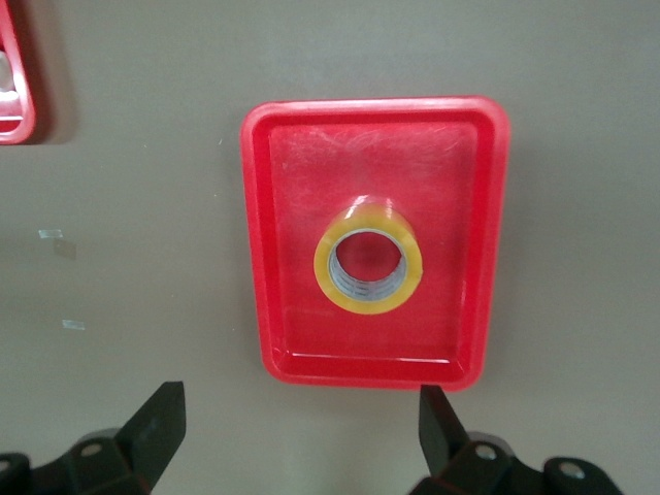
Prompt: the red tray @ (x=427, y=157) how wide
A: 38 cm
B: 26 cm
C: 53 cm
Response: B

Prompt: From this photo, how wide is the tape @ (x=354, y=294)?
A: 12 cm
B: 7 cm
Response: A

Prompt: Calculate the distance from the red tray @ (x=427, y=157) to the tape @ (x=354, y=294).
A: 35 cm
B: 17 cm
Response: B

